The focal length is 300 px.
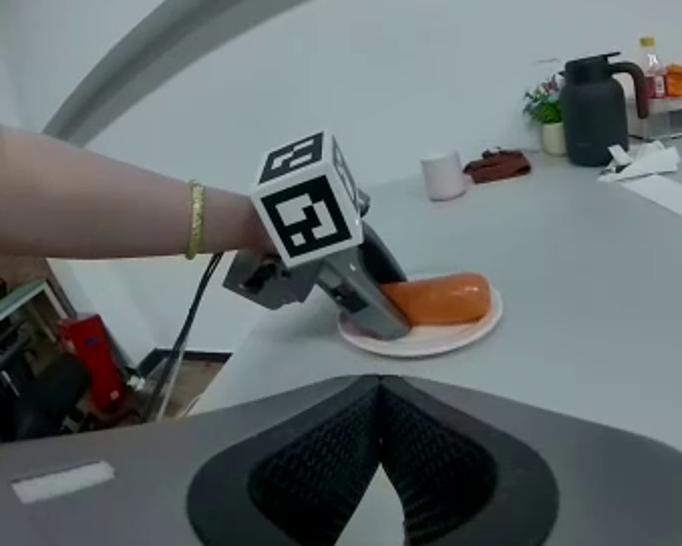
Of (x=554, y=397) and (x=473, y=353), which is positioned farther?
(x=473, y=353)

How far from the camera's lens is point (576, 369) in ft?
0.628

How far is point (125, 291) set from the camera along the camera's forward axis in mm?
1690

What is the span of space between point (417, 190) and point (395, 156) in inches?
7.06

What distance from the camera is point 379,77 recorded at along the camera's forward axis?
0.697 meters

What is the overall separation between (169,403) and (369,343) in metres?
1.681

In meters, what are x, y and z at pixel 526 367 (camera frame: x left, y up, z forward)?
(-0.144, -0.081, 0.216)

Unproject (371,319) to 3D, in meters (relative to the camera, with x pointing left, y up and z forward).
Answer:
(-0.027, -0.043, 0.279)

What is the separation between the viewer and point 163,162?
107.9cm

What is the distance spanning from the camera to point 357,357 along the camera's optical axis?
305 mm

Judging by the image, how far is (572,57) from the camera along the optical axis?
0.504 m

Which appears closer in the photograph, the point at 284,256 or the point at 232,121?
the point at 284,256

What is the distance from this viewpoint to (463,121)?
0.693m

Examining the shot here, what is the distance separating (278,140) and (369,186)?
321 mm

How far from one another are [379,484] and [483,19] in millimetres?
893

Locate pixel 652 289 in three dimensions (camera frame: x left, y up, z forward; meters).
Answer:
(-0.288, -0.029, 0.202)

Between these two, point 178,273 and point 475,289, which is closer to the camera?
point 475,289

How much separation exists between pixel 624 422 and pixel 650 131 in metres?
0.630

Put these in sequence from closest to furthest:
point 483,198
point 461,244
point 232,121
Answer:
point 461,244 → point 483,198 → point 232,121

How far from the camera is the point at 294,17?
0.666 m

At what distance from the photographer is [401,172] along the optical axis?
0.825 meters

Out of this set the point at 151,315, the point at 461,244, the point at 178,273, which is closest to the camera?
the point at 461,244

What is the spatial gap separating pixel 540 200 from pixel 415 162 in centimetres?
43.4
